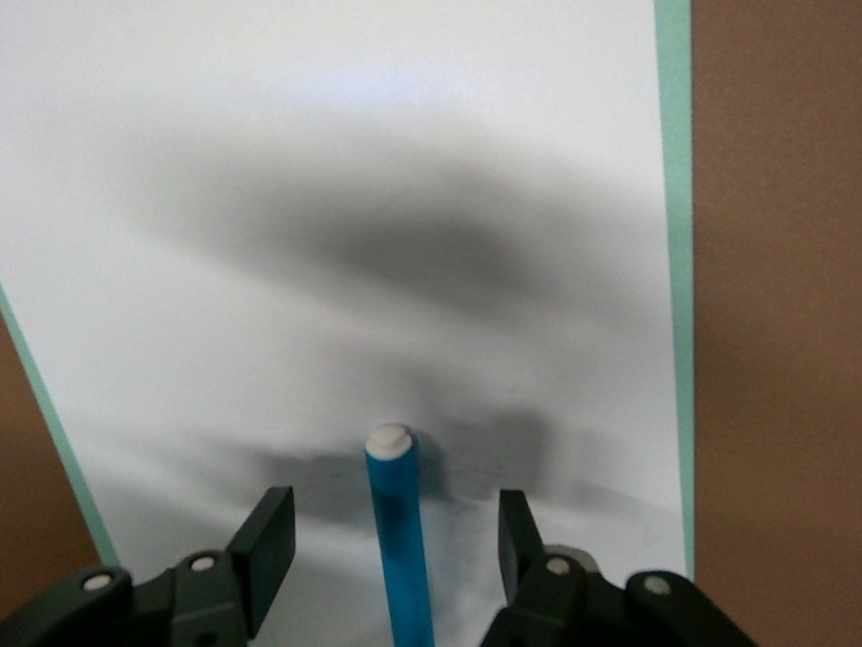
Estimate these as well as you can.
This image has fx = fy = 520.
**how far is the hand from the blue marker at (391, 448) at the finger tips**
roughly 21 mm

